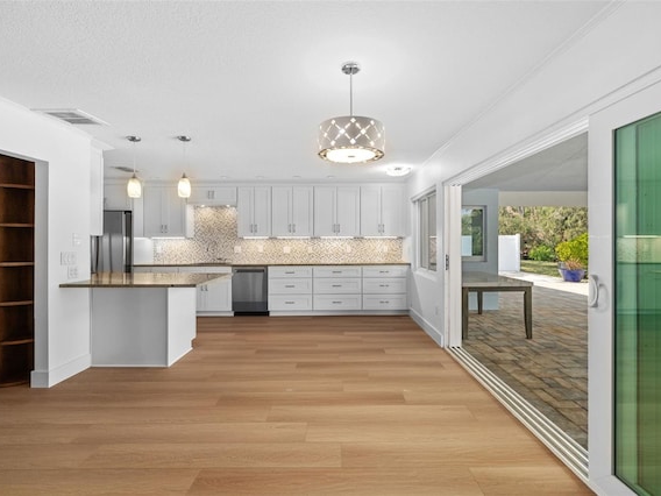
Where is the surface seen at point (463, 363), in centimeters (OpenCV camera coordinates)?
(135, 117, 408)

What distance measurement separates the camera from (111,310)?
4251 millimetres

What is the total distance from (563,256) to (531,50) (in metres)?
13.4

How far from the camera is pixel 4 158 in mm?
3739

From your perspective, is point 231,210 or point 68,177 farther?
point 231,210

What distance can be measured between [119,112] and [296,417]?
291cm

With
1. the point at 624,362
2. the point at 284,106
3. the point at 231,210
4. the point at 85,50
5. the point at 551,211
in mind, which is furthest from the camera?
the point at 551,211

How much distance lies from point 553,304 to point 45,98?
28.2 feet

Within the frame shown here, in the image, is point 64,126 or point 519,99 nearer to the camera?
point 519,99

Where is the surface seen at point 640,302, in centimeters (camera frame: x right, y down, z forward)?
(140, 24, 180)

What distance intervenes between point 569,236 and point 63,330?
21.5 meters

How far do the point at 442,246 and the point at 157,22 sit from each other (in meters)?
3.64

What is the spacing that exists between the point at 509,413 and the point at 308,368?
6.26ft

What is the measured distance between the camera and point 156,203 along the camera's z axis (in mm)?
7091

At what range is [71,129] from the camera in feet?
13.0

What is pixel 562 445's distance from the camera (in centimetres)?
239

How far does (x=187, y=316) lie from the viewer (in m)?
4.79

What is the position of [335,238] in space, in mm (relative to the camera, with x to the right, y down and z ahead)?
(101, -184, 7554)

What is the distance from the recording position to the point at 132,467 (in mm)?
2293

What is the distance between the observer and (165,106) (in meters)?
3.35

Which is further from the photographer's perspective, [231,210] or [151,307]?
[231,210]

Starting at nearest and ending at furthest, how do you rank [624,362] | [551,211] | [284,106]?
[624,362] < [284,106] < [551,211]

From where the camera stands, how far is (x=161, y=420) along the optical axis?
2.90m
